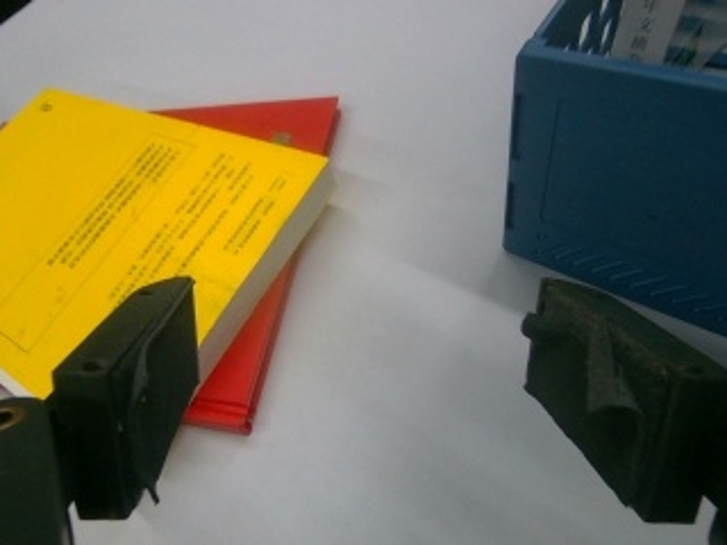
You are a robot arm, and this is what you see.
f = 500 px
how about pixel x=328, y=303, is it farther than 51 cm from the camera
no
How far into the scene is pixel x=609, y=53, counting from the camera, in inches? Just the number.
7.2
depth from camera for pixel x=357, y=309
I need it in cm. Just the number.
20.1
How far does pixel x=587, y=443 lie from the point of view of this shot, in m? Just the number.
0.085
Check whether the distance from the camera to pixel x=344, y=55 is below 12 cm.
no
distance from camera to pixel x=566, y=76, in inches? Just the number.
5.0
